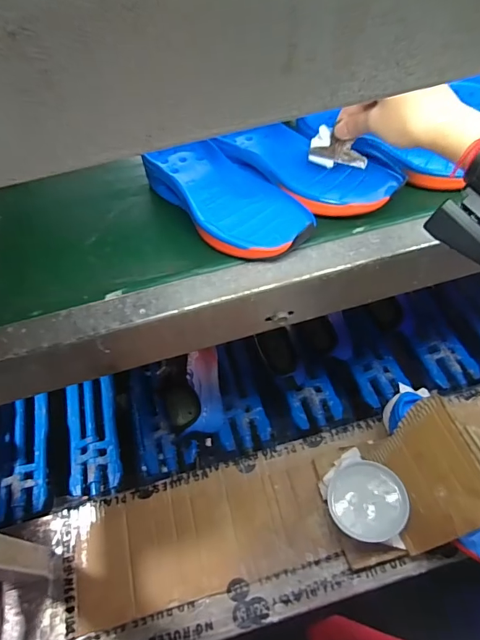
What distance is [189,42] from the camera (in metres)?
0.104

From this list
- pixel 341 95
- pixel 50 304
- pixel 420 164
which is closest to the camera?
pixel 341 95

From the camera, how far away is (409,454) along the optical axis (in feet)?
1.922

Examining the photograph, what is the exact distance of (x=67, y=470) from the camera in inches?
30.17

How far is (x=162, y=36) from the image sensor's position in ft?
0.335

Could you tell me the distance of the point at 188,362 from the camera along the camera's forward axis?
0.778 meters

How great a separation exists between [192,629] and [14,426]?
522mm

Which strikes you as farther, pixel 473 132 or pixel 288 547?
pixel 288 547

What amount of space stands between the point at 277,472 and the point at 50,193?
0.521m

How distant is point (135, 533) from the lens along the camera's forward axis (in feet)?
2.090

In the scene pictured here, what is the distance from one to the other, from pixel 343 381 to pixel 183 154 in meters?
0.647

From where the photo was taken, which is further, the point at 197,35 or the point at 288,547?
the point at 288,547

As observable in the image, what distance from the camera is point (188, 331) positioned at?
1.442 ft

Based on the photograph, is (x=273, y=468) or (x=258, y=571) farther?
(x=273, y=468)

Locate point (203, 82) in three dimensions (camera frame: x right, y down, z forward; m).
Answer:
(-0.009, -0.061, 0.112)

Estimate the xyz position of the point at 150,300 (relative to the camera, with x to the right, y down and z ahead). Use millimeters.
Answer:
(-89, -18, 417)

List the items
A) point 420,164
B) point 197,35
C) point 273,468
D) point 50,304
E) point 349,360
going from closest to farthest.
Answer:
1. point 197,35
2. point 50,304
3. point 420,164
4. point 273,468
5. point 349,360

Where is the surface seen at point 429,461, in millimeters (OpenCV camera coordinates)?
(265, 199, 562)

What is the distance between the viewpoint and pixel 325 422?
2.474 ft

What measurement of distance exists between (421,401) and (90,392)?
0.628 m

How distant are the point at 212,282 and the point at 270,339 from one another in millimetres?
363

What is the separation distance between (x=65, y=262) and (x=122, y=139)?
0.377 metres

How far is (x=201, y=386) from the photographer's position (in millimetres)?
763
